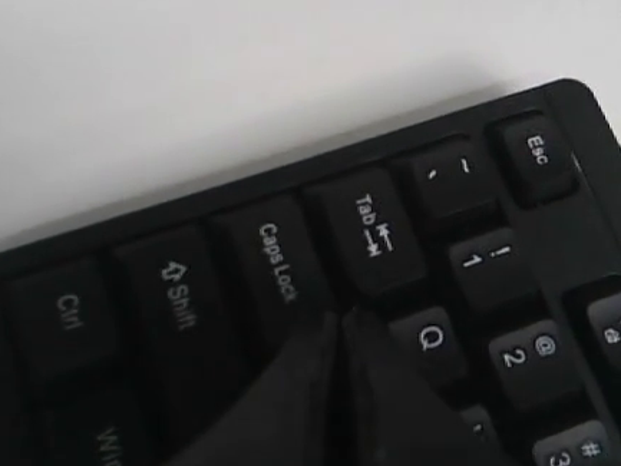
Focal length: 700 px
Depth check: is the point at <379, 443> in front of the point at <509, 438> from the camera's point of view? -> Yes
Of the two, the point at <52, 450> and the point at <139, 142>, which is closest to the camera? -> The point at <52, 450>
Estimate, in the real 3D scene, the distance from the point at <139, 142> to the point at <419, 172>. -> Approx. 61mm
How far off is the point at <419, 172> from whoever took this picture? -> Approx. 138mm
What is the depth value of the point at <290, 17>? -> Approx. 166mm
Quick one: depth of the point at <198, 221>? -> Approx. 134mm
What's the distance between the point at <52, 450> and the point at <509, 438>? -> Approx. 79mm
